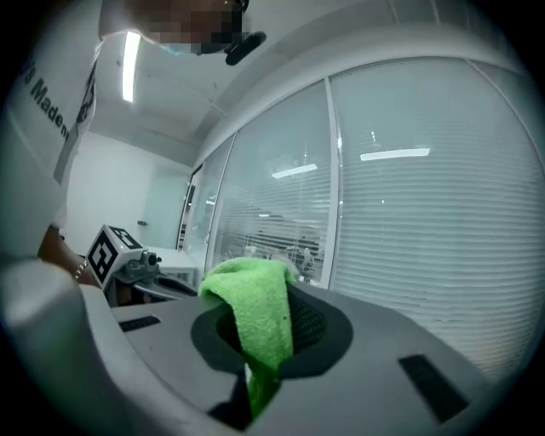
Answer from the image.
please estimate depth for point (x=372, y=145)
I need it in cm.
roughly 40.8 centimeters
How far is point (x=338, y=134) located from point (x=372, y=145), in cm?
roughly 17.2 centimeters
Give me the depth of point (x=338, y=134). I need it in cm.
roughly 51.3 centimeters
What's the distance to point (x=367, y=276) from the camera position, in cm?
roughly 35.7 centimeters
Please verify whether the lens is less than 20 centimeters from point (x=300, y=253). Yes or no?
no
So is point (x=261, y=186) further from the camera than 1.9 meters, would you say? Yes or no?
no
